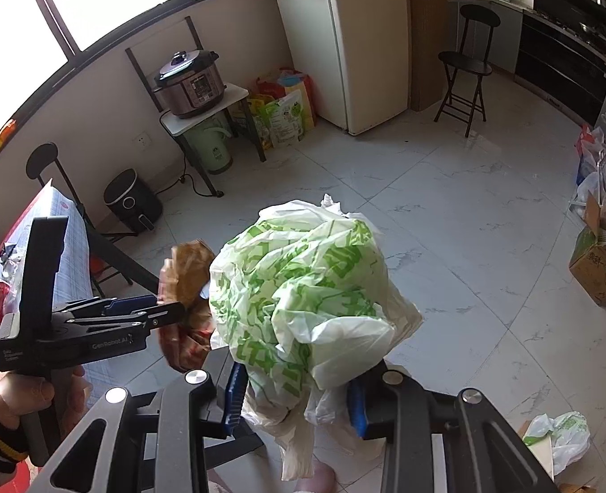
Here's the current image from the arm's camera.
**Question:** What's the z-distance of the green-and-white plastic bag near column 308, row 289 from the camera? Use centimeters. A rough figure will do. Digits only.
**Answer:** 8

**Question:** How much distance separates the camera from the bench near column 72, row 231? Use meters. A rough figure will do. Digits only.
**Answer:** 0.49

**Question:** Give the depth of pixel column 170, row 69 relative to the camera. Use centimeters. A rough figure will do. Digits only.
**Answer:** 85

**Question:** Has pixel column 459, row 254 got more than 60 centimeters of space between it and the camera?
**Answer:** yep

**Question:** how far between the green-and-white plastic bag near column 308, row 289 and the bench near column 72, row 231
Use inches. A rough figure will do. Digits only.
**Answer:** 27

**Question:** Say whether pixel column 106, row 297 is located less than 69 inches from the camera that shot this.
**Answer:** yep

